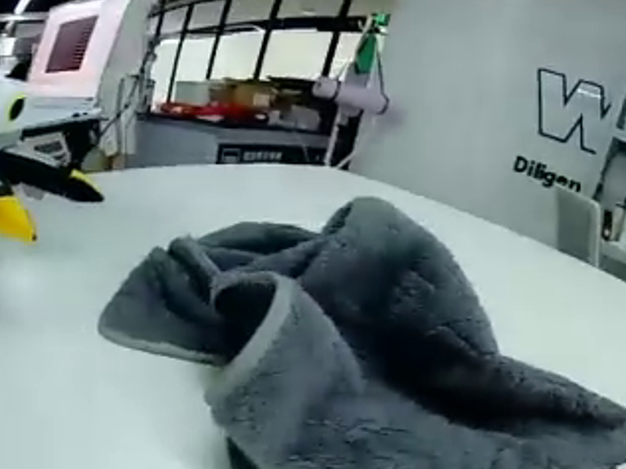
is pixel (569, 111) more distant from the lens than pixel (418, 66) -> no
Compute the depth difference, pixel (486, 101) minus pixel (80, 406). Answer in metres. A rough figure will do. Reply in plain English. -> Pixel (486, 101) is farther by 2.2 meters.
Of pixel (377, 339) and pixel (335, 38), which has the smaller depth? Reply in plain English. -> I'd say pixel (377, 339).
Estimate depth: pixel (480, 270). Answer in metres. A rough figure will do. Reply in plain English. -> I'd say 0.6 meters.
